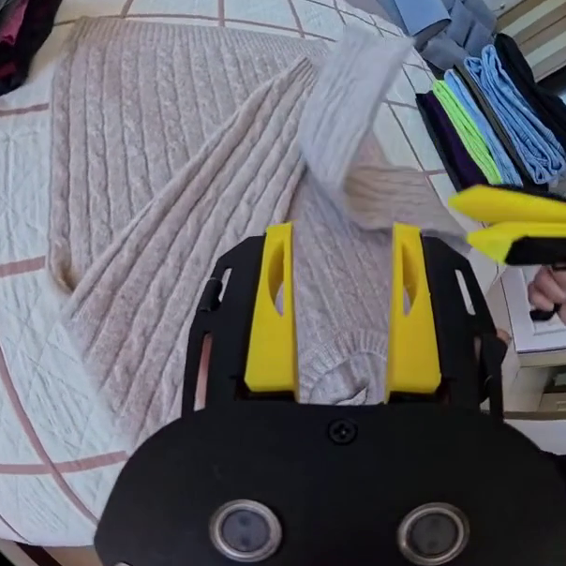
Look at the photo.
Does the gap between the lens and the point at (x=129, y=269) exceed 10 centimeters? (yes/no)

yes

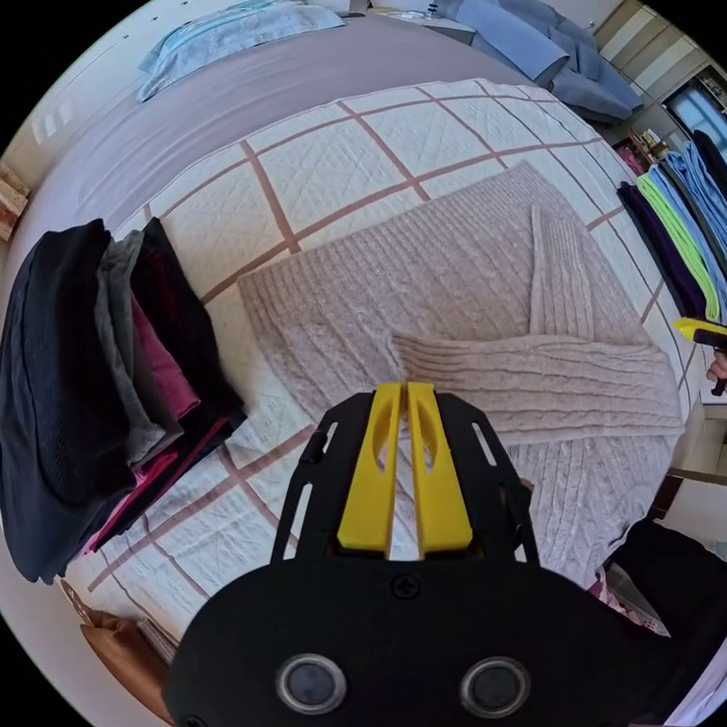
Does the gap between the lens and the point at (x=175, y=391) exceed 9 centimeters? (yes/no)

yes

